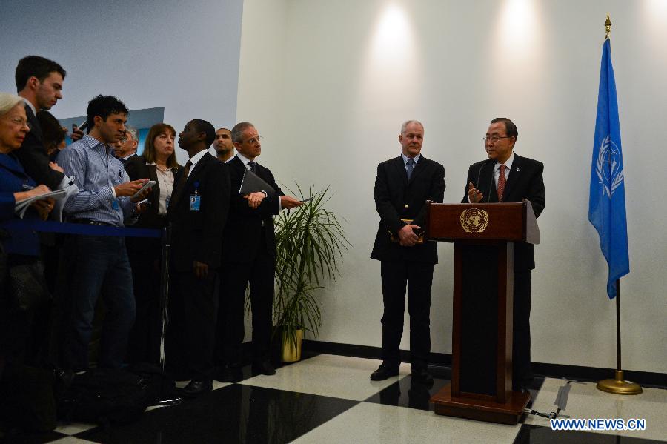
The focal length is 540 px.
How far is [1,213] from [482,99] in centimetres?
344

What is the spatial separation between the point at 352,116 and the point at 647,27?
230cm

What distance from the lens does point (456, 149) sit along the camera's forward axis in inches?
171

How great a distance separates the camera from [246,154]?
12.0ft

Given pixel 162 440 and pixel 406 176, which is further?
pixel 406 176

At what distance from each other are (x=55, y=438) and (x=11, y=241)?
0.83m

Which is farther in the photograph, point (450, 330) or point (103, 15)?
point (103, 15)

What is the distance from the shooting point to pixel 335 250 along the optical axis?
15.3 ft

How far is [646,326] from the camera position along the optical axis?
370 centimetres

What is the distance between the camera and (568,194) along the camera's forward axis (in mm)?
3990

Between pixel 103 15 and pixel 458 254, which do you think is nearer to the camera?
pixel 458 254

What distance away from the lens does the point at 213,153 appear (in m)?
4.32

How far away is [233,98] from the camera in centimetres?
437

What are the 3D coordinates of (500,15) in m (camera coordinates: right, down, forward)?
(1.33, -1.65, 4.31)

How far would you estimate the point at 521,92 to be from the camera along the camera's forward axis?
4180 millimetres

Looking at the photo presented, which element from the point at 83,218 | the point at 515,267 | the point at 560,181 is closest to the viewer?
the point at 83,218

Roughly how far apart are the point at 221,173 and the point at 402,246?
4.24 ft

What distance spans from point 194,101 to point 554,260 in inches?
124

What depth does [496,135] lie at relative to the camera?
134 inches

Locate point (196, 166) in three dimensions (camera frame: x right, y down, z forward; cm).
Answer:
(-78, -32, 308)

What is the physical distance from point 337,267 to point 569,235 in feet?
6.06

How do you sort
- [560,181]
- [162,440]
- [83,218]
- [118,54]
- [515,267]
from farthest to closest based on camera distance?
1. [118,54]
2. [560,181]
3. [515,267]
4. [83,218]
5. [162,440]

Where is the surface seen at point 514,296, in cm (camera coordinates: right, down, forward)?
(111, 46, 331)
